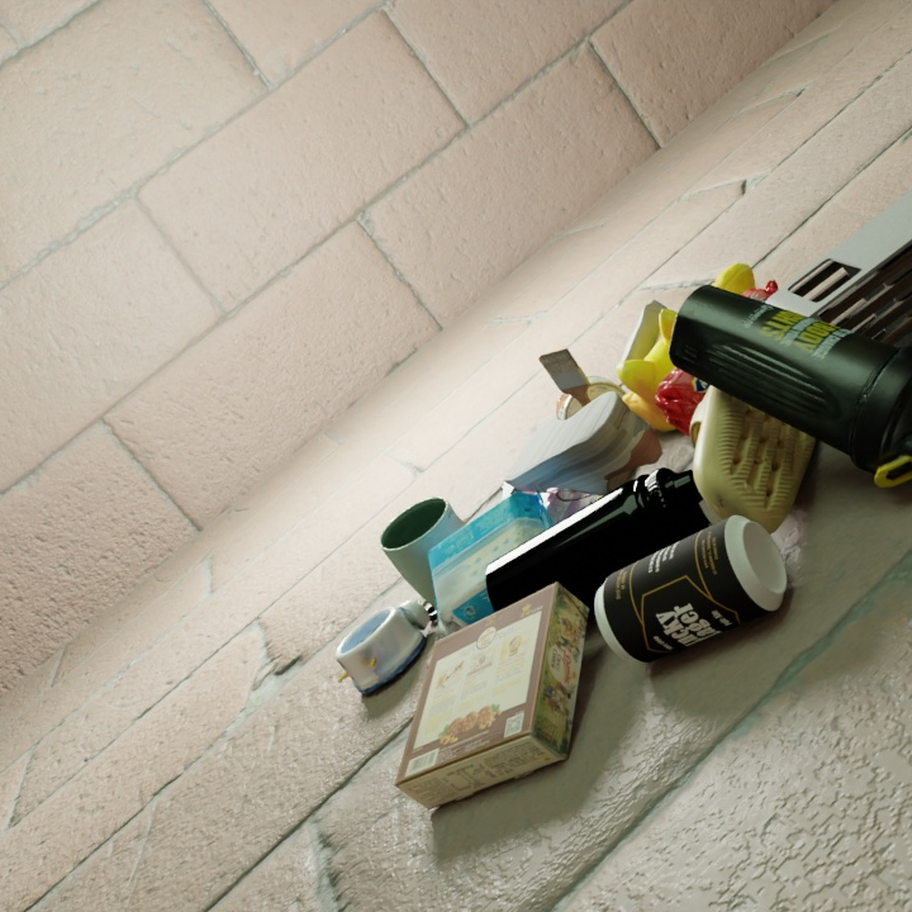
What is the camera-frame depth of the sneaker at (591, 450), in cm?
118.7
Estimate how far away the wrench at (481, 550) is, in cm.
134.0
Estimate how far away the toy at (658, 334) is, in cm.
125.4
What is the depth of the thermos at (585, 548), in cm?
97.1
